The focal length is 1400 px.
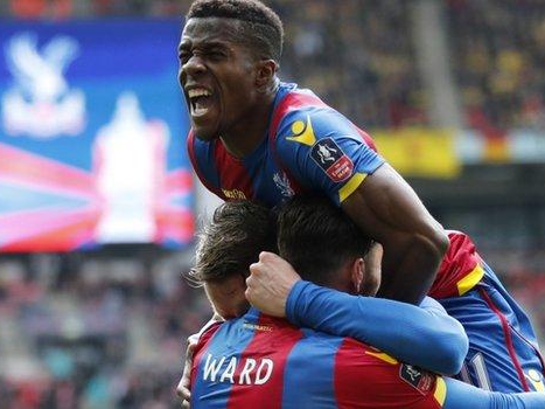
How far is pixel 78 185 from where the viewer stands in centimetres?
2403

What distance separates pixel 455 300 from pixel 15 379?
16503 millimetres

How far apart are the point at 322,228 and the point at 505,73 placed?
80.2 feet

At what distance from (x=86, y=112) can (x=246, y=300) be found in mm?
20632

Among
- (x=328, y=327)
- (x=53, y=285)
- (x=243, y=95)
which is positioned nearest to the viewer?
(x=328, y=327)

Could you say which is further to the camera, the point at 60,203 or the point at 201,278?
the point at 60,203

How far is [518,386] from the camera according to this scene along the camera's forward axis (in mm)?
4326

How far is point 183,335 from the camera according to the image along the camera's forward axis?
71.0ft

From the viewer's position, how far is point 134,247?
80.4 feet

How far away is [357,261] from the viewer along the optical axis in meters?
3.76

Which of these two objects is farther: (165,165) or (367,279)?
(165,165)

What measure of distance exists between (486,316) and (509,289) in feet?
64.8

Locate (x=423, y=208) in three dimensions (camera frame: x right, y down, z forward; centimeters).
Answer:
(43, 1, 404)

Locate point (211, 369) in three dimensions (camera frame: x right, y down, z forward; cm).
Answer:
(-16, 44, 377)

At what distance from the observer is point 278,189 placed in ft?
14.6

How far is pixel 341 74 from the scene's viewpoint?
88.4 ft

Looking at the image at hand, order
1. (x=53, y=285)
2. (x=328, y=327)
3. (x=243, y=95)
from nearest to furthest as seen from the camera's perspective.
(x=328, y=327) → (x=243, y=95) → (x=53, y=285)

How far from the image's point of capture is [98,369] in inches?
795

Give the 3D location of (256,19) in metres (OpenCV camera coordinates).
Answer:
(-0.05, -0.59, 4.44)

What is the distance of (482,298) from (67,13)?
78.6 ft

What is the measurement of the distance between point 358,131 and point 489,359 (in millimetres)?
820

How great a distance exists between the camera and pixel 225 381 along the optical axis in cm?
370

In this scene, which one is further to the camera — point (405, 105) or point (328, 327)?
point (405, 105)
